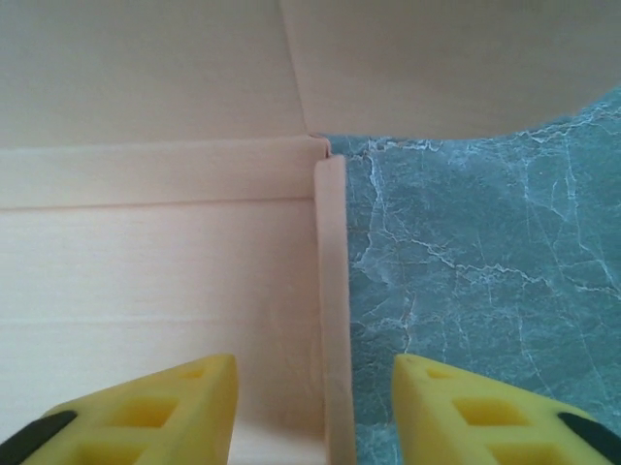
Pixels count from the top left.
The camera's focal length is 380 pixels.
Relative to the point at 27,434, how far back does the point at 318,449 sit? Answer: 2.3 inches.
What's the range from the camera to the point at 17,413? Answer: 4.8 inches.
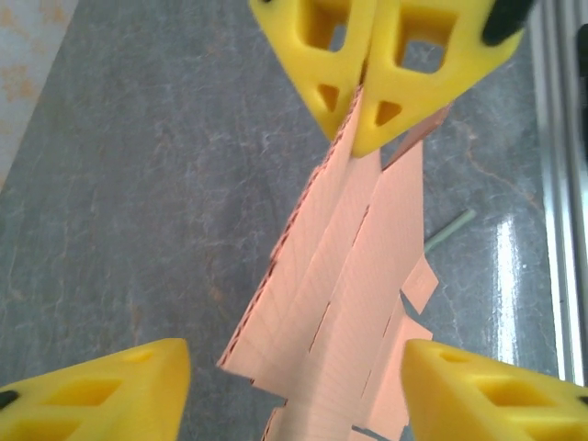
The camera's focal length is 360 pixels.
What's the range from the camera to the point at 473,343? Answer: 14.4 inches.
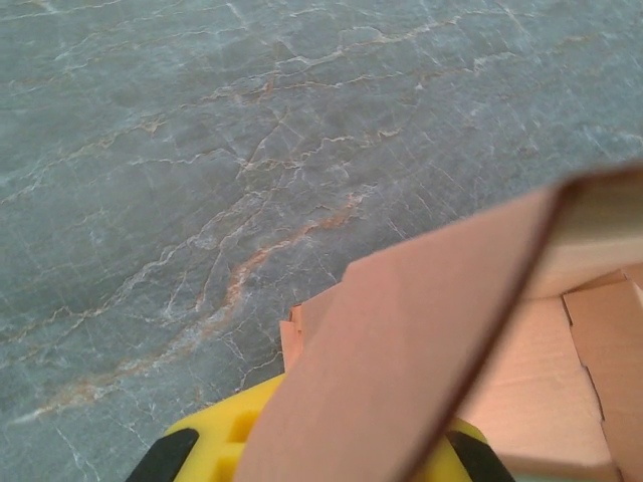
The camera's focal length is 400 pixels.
What's the range from the camera to the point at 195,313? Answer: 7.1 inches.
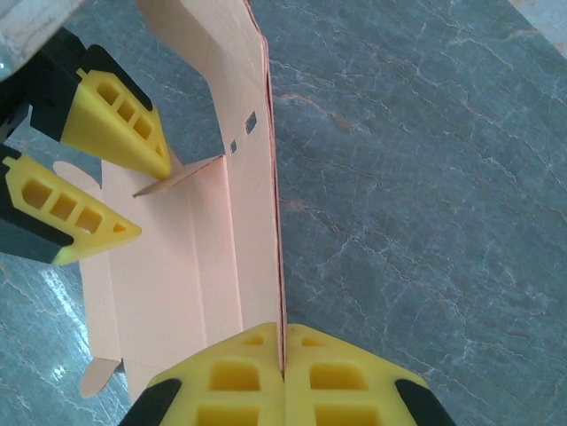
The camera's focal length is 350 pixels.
What's the range from the camera to the point at 441,89? Answer: 14.5 inches.
